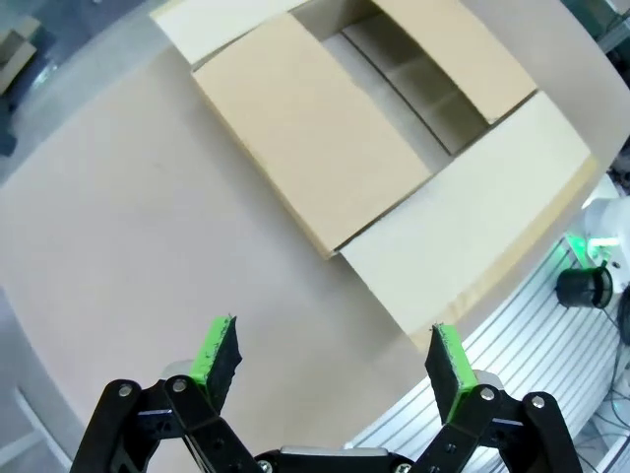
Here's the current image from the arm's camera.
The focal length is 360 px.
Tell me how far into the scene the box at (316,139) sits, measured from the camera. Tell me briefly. It's roughly 0.335 metres from the lens.
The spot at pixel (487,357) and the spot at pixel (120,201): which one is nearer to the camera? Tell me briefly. Looks like the spot at pixel (120,201).
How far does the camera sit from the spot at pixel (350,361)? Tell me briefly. About 0.421 metres.
